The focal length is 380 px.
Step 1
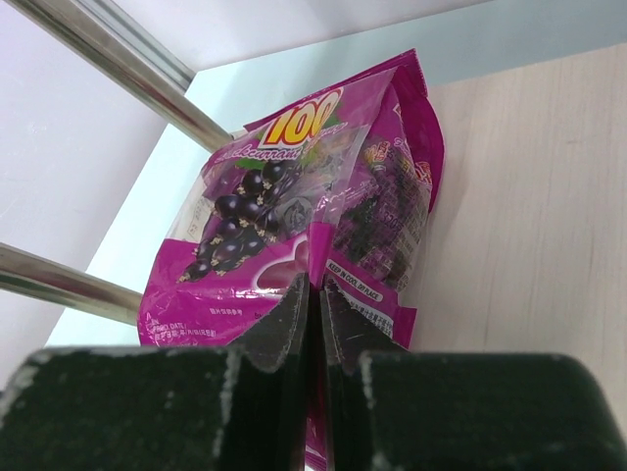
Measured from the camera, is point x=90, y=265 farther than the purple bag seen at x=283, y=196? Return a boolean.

true

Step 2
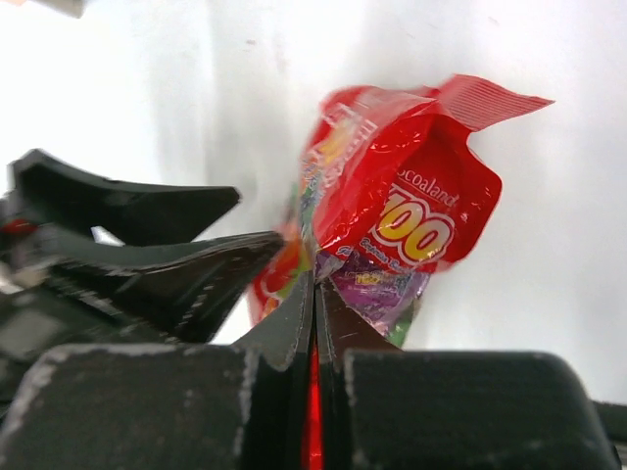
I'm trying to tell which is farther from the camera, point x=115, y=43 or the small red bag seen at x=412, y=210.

point x=115, y=43

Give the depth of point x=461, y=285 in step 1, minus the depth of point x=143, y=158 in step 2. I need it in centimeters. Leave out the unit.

-19.2

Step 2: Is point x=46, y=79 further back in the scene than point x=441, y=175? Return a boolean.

true

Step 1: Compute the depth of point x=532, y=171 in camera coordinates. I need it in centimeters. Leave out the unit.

18.3

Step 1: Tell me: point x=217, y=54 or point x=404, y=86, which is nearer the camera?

point x=404, y=86

